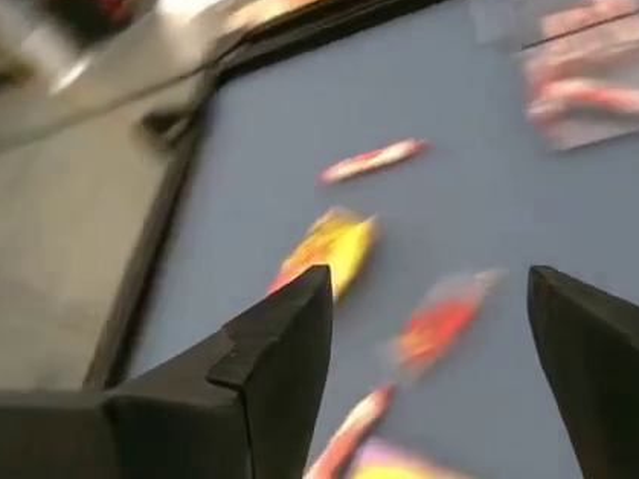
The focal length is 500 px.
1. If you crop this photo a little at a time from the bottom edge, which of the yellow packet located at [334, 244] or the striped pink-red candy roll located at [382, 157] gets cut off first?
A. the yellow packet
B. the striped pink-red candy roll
A.
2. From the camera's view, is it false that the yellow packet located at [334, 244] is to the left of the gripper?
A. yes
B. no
B.
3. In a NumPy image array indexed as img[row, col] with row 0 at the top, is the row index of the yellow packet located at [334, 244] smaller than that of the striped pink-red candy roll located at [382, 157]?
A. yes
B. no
B.
